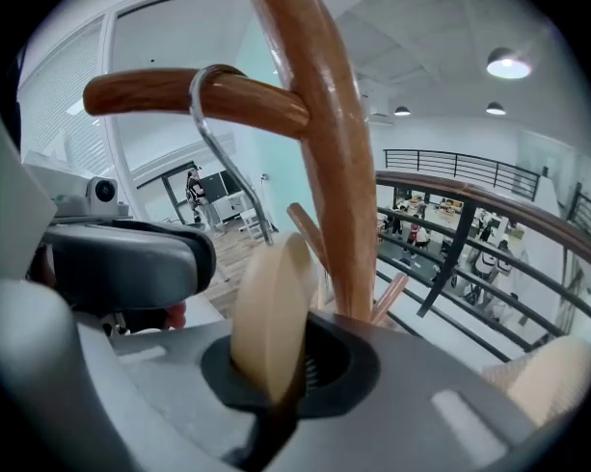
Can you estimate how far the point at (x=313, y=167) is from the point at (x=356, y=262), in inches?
2.6 in.
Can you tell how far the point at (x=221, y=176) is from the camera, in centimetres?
239.3 cm.
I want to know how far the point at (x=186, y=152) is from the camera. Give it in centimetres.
244.5 cm.
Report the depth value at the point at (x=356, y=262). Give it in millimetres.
92 mm.
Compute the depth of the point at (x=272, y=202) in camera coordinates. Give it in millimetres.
1783 mm.
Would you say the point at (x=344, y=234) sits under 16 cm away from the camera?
Yes.
